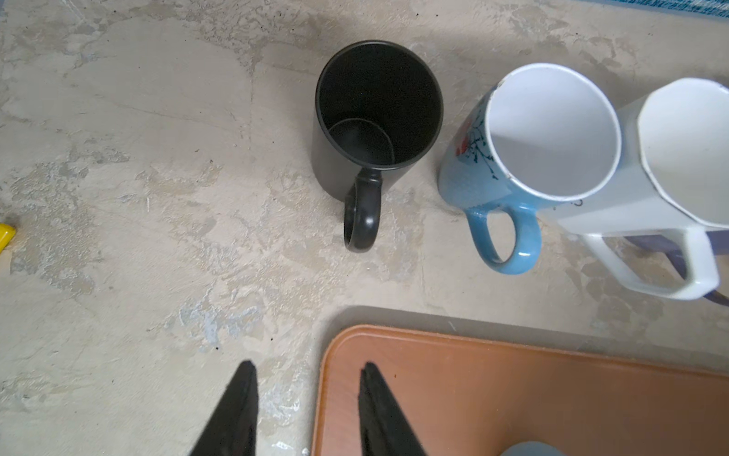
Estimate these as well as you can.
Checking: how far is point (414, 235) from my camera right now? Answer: 28.3 cm
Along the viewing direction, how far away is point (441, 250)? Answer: 28.6 cm
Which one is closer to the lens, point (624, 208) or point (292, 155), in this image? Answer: point (624, 208)
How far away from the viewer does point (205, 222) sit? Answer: 24.9 cm
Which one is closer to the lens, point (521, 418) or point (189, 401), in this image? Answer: point (189, 401)
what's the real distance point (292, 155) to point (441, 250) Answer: 15.4 cm
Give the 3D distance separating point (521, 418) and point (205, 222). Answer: 29.5 cm
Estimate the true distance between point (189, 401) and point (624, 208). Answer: 32.5 cm
